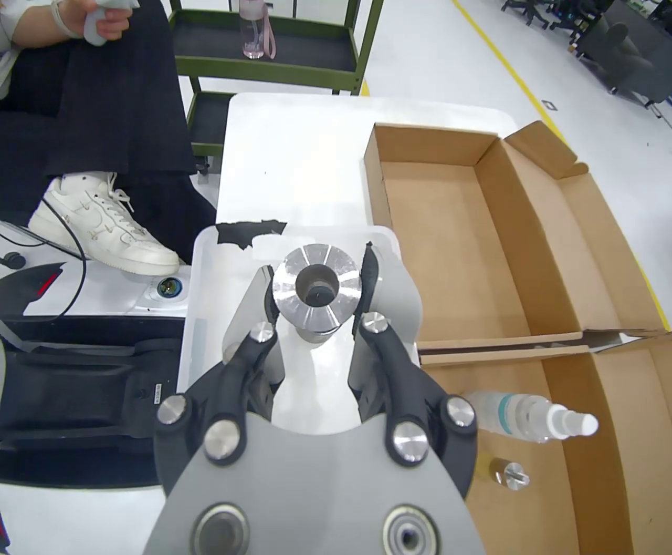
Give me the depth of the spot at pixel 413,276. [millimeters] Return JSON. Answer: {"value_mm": 342}
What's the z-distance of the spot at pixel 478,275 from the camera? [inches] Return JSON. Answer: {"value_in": 13.9}
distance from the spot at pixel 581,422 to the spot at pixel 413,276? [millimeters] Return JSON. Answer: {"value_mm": 217}
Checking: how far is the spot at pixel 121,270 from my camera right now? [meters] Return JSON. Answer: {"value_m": 0.526}
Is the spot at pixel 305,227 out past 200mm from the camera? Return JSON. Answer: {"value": true}
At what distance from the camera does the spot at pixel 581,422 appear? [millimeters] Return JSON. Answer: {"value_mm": 158}
